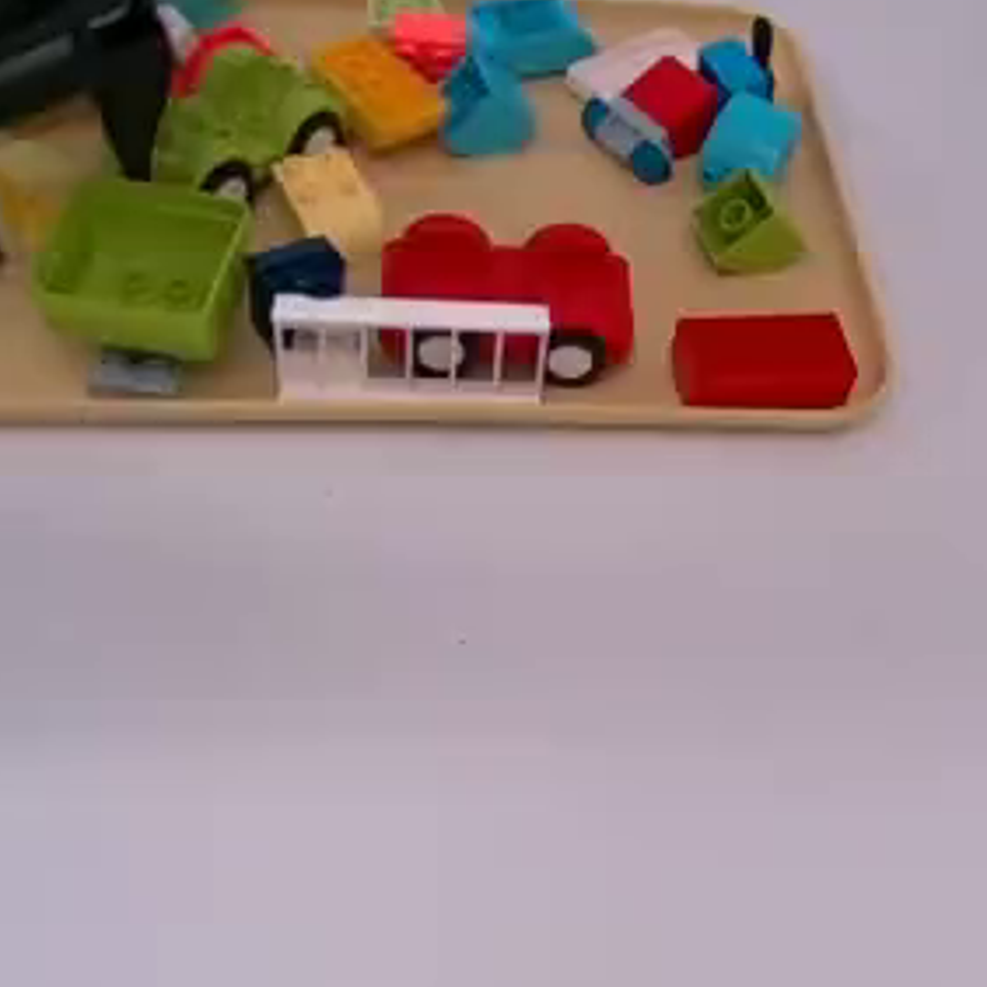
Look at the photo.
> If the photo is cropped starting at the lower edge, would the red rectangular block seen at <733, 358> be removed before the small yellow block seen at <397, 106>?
yes
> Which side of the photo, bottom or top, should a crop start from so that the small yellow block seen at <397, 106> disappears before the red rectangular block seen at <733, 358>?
top
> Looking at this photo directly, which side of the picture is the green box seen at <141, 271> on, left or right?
left
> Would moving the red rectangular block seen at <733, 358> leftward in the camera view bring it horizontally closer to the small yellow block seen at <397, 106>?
yes
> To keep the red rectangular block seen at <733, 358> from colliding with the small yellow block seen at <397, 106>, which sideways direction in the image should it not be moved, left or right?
left
